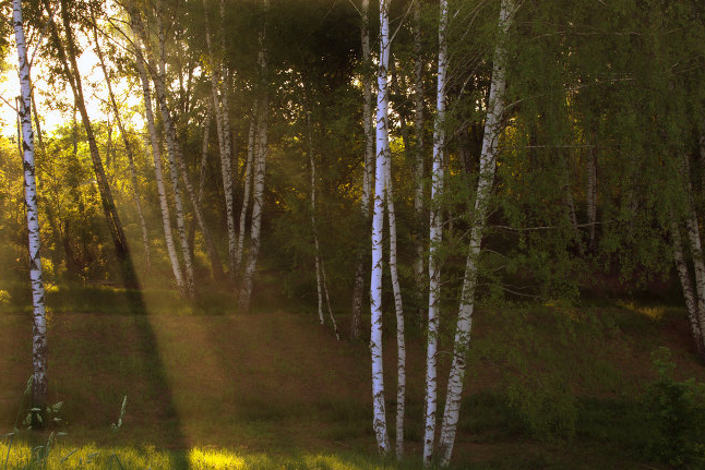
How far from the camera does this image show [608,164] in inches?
500

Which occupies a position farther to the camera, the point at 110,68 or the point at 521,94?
the point at 110,68

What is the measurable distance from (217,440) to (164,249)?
19.6 m

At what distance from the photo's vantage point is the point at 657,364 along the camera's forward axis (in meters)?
13.6

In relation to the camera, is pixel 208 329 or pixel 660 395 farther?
pixel 208 329

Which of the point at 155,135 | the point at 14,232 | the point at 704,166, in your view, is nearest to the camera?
the point at 704,166

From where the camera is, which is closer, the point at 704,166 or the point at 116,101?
the point at 704,166

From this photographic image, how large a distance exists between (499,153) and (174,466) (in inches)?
308

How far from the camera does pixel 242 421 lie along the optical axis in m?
16.9

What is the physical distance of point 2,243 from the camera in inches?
1005

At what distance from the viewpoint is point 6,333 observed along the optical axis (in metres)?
19.2

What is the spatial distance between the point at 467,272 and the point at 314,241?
9.23 m

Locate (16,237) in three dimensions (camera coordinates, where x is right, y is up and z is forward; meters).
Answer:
(-14.75, -0.11, 29.81)

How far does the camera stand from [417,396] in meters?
18.9

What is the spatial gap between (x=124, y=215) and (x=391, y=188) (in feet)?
88.9

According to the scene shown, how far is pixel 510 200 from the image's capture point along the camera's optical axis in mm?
12057

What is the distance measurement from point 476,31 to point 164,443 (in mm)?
10330

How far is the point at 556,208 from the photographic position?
506 inches

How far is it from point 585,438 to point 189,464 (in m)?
10.3

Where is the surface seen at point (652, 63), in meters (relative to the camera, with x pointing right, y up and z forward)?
(5.04, 2.88, 12.13)

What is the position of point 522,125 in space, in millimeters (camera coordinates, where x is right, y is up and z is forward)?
(3104, 1995, 13052)

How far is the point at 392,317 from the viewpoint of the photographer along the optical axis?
73.8 ft

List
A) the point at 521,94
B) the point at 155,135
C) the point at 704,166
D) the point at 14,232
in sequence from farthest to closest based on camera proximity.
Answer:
1. the point at 14,232
2. the point at 155,135
3. the point at 704,166
4. the point at 521,94
